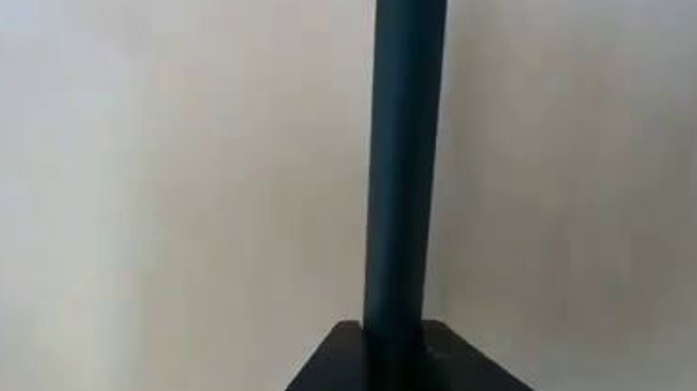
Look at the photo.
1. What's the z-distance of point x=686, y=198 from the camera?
About 112 millimeters.
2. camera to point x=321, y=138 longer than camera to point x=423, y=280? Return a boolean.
True
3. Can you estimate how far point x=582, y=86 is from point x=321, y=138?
About 51 millimeters.
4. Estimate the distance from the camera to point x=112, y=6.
About 133 millimeters.
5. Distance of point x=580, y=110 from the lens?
About 114 millimeters.
